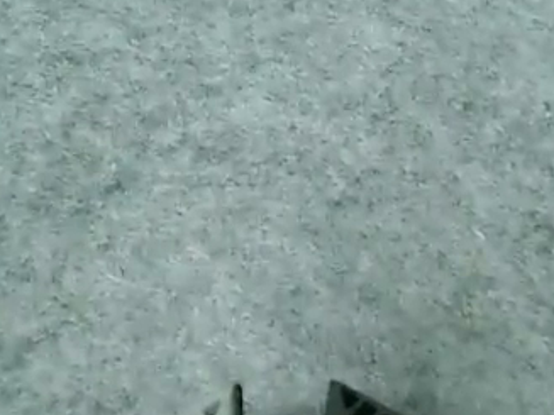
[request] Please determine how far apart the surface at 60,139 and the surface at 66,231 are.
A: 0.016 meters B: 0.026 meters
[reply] B
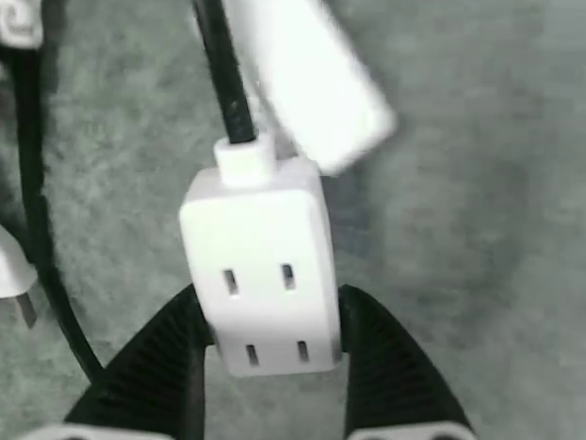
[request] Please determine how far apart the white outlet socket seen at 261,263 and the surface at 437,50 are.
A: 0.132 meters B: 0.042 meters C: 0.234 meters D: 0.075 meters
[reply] D
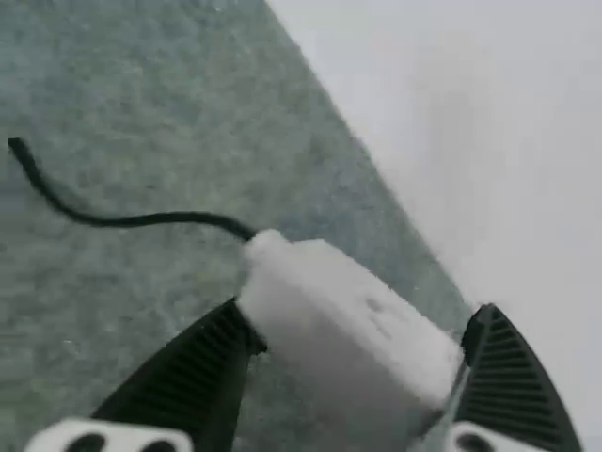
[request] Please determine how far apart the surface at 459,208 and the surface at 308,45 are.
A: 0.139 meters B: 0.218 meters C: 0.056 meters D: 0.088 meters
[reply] A
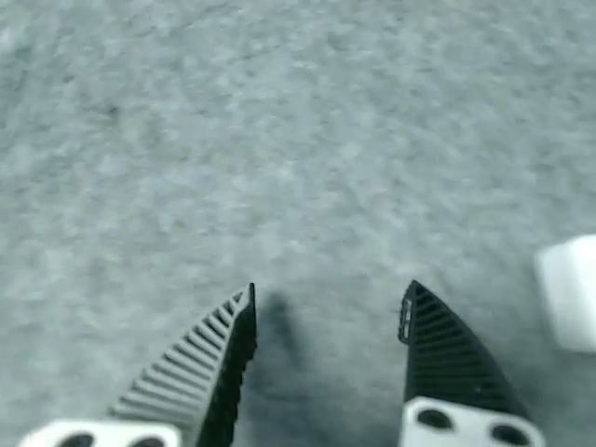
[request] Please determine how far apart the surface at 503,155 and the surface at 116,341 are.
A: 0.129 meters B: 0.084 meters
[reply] A
